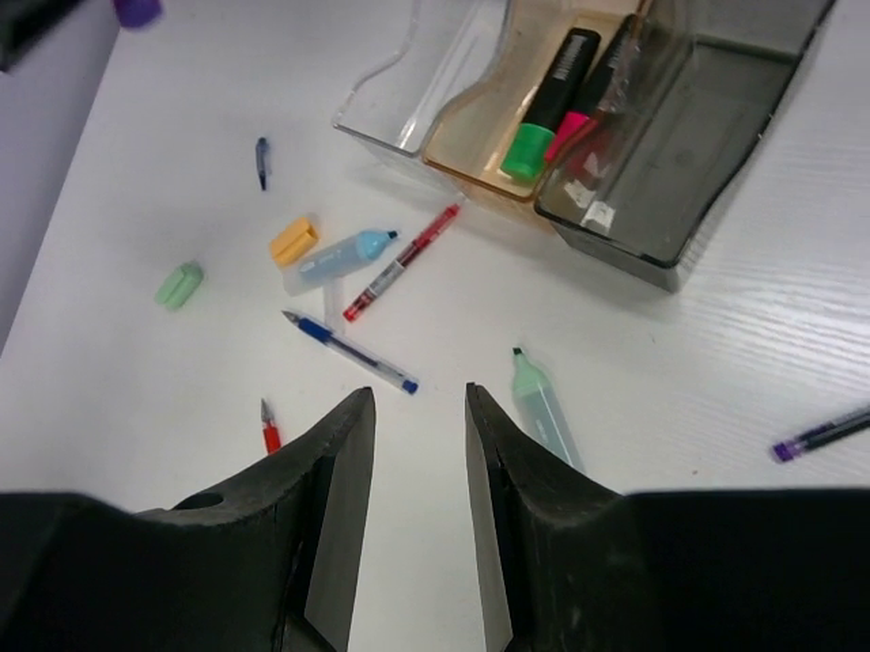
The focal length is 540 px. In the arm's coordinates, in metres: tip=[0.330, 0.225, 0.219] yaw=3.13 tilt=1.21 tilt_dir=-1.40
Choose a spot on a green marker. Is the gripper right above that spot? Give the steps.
Green marker: at (545, 421)
Where the gripper would land: (577, 444)
Error right in the image ≈ -0.015 m
Error up in the image ≈ 0.014 m
Image right, in the arm's axes = (cos(yaw), sin(yaw)) = (cos(3.13), sin(3.13)) = (-1.000, 0.012)
Image up, in the arm's axes = (-sin(yaw), cos(yaw)) = (-0.012, -1.000)
Move = error right × image right + error up × image up = -0.015 × (-1.000, 0.012) + 0.014 × (-0.012, -1.000) = (0.015, -0.014) m
Goal = tip + move = (0.330, 0.225) + (0.015, -0.014) = (0.345, 0.211) m
Length of the move = √(0.015² + (-0.014)²) = 0.021 m
Lined up (within 0.02 m)? 0.021 ≥ 0.02, so no
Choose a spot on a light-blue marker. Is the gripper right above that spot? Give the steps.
Light-blue marker: at (360, 250)
Where the gripper would land: (577, 444)
Error right in the image ≈ -0.140 m
Error up in the image ≈ 0.144 m
Image right, in the arm's axes = (cos(yaw), sin(yaw)) = (cos(3.13), sin(3.13)) = (-1.000, 0.012)
Image up, in the arm's axes = (-sin(yaw), cos(yaw)) = (-0.012, -1.000)
Move = error right × image right + error up × image up = -0.140 × (-1.000, 0.012) + 0.144 × (-0.012, -1.000) = (0.138, -0.146) m
Goal = tip + move = (0.330, 0.225) + (0.138, -0.146) = (0.468, 0.079) m
Length of the move = √(0.138² + (-0.146)²) = 0.201 m
Lined up (within 0.02 m)? 0.201 ≥ 0.02, so no
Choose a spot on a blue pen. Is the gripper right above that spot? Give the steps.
Blue pen: at (306, 325)
Where the gripper would land: (577, 444)
Error right in the image ≈ -0.194 m
Error up in the image ≈ 0.098 m
Image right, in the arm's axes = (cos(yaw), sin(yaw)) = (cos(3.13), sin(3.13)) = (-1.000, 0.012)
Image up, in the arm's axes = (-sin(yaw), cos(yaw)) = (-0.012, -1.000)
Move = error right × image right + error up × image up = -0.194 × (-1.000, 0.012) + 0.098 × (-0.012, -1.000) = (0.193, -0.100) m
Goal = tip + move = (0.330, 0.225) + (0.193, -0.100) = (0.523, 0.125) m
Length of the move = √(0.193² + (-0.100)²) = 0.217 m
Lined up (within 0.02 m)? 0.217 ≥ 0.02, so no
